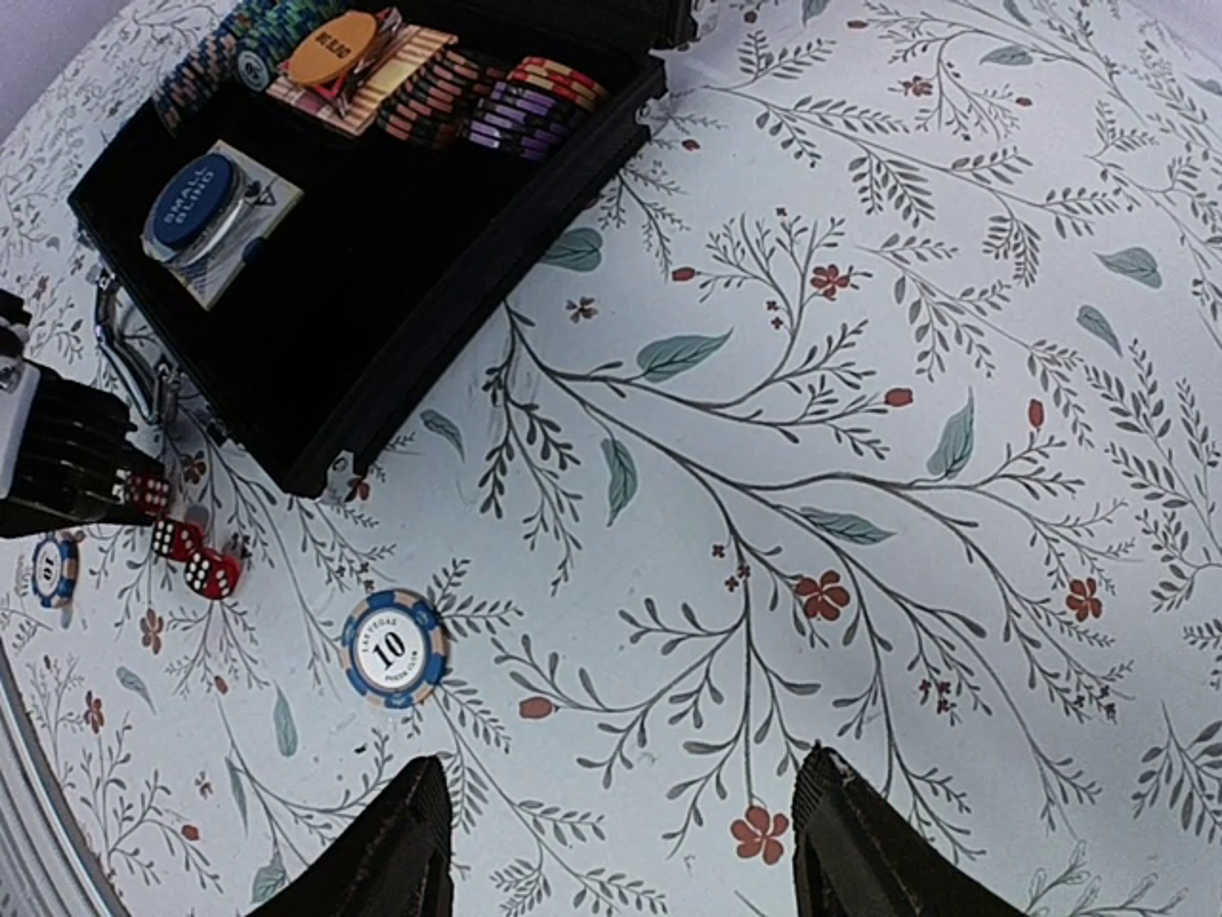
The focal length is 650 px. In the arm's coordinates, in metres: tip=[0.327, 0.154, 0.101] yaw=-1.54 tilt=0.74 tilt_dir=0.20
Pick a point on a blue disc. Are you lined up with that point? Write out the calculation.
Blue disc: at (197, 191)
Spot straight below the gripper: (674, 717)
Gap right in the image: about -0.194 m
Gap up in the image: about 0.206 m
Image right, in the arm's axes = (cos(yaw), sin(yaw)) = (cos(-1.54), sin(-1.54)) = (0.031, -1.000)
Image up, in the arm's axes = (-sin(yaw), cos(yaw)) = (1.000, 0.031)
Move = gap right * image right + gap up * image up = -0.194 * (0.031, -1.000) + 0.206 * (1.000, 0.031) = (0.200, 0.200) m
New position = tip + move = (0.327, 0.154) + (0.200, 0.200) = (0.527, 0.354) m
Distance to move = sqrt(0.200^2 + 0.200^2) = 0.283 m
Lined up (within 0.02 m)? 0.283 >= 0.02, so no
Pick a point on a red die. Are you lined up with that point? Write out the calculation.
Red die: at (214, 572)
Spot straight below the gripper: (674, 717)
Gap right in the image: about -0.168 m
Gap up in the image: about 0.045 m
Image right, in the arm's axes = (cos(yaw), sin(yaw)) = (cos(-1.54), sin(-1.54)) = (0.031, -1.000)
Image up, in the arm's axes = (-sin(yaw), cos(yaw)) = (1.000, 0.031)
Move = gap right * image right + gap up * image up = -0.168 * (0.031, -1.000) + 0.045 * (1.000, 0.031) = (0.040, 0.169) m
New position = tip + move = (0.327, 0.154) + (0.040, 0.169) = (0.367, 0.323) m
Distance to move = sqrt(0.040^2 + 0.169^2) = 0.174 m
Lined up (within 0.02 m)? 0.174 >= 0.02, so no
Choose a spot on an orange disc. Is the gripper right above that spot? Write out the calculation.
Orange disc: at (337, 46)
Spot straight below the gripper: (674, 717)
Gap right in the image: about -0.133 m
Gap up in the image: about 0.274 m
Image right, in the arm's axes = (cos(yaw), sin(yaw)) = (cos(-1.54), sin(-1.54)) = (0.031, -1.000)
Image up, in the arm's axes = (-sin(yaw), cos(yaw)) = (1.000, 0.031)
Move = gap right * image right + gap up * image up = -0.133 * (0.031, -1.000) + 0.274 * (1.000, 0.031) = (0.270, 0.141) m
New position = tip + move = (0.327, 0.154) + (0.270, 0.141) = (0.597, 0.295) m
Distance to move = sqrt(0.270^2 + 0.141^2) = 0.305 m
Lined up (within 0.02 m)? 0.305 >= 0.02, so no
